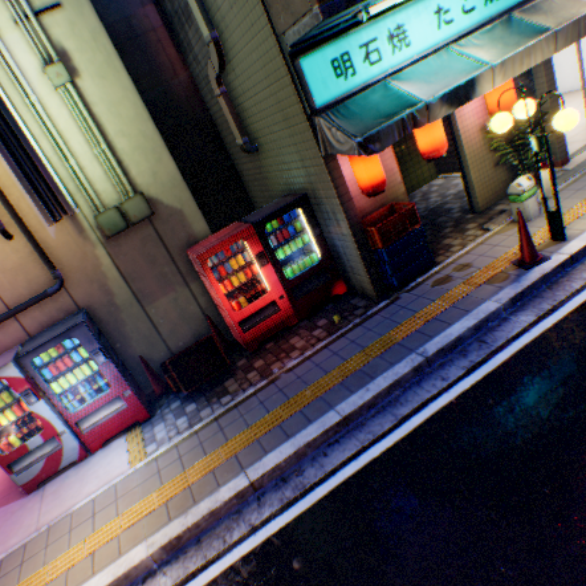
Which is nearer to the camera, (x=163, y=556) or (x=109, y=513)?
(x=163, y=556)

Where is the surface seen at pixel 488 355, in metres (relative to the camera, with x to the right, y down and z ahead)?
(2.47, 0.81, 5.64)

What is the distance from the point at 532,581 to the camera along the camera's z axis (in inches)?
131

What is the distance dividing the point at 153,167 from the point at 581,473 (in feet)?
23.2

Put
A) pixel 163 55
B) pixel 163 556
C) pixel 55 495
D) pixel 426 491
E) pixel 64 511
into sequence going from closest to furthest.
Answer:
pixel 426 491
pixel 163 556
pixel 64 511
pixel 55 495
pixel 163 55

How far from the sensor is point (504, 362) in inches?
214

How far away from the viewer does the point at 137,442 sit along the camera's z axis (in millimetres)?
6714

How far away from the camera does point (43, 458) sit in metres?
6.57

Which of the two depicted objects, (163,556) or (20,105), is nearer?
(163,556)

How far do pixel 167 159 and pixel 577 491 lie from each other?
279 inches

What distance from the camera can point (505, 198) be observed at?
9.23 meters

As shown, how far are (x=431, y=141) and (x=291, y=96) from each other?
101 inches

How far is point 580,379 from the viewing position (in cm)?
479

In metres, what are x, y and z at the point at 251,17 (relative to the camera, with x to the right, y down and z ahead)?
(-0.63, -4.00, 6.22)

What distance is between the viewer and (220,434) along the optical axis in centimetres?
603

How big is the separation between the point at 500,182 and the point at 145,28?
26.8 feet

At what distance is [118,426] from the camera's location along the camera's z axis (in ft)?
22.9

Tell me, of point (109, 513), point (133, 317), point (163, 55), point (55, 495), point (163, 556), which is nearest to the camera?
point (163, 556)

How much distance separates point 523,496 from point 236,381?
4.44m

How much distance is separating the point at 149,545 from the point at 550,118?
33.1 feet

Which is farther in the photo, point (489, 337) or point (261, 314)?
point (261, 314)

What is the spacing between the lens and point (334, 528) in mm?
4317

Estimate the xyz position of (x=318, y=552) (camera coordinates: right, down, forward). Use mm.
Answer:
(239, 2548, 4155)
